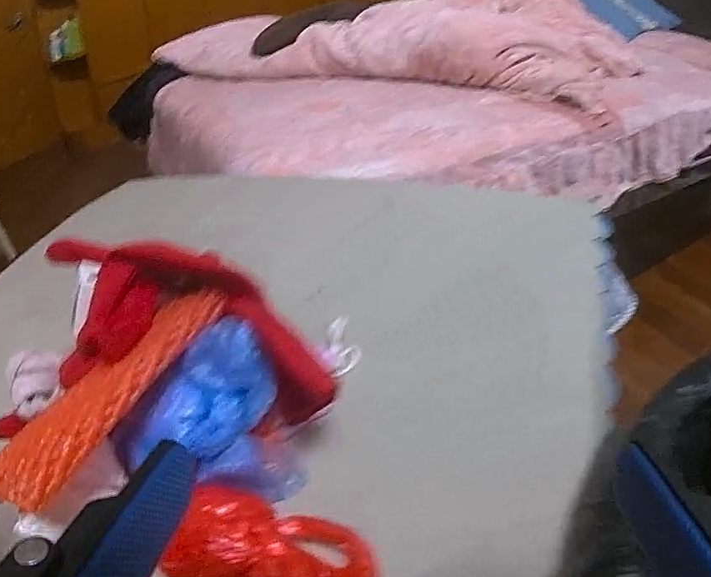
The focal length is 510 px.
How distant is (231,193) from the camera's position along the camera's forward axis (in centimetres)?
55.2

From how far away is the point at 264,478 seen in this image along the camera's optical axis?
0.721 feet

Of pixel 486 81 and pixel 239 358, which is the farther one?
pixel 486 81

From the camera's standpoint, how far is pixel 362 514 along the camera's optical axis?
0.727ft

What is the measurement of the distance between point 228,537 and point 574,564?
14.5cm

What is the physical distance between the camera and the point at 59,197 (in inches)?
88.42

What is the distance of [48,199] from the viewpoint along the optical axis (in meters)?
2.26

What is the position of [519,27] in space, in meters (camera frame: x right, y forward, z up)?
(0.359, 1.012, 0.599)

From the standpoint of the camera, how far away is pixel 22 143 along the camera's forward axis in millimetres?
2933

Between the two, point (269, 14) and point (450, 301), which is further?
point (269, 14)

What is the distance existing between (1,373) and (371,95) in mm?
911

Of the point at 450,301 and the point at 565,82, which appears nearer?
the point at 450,301

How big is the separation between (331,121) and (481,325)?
67.4 cm

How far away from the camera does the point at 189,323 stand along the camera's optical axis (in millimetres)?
214

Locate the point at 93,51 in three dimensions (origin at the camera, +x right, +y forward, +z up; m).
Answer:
(-1.601, 2.544, 1.421)

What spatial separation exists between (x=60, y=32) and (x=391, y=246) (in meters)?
3.19

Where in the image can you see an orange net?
[95,425]

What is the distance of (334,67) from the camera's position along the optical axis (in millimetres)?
1200
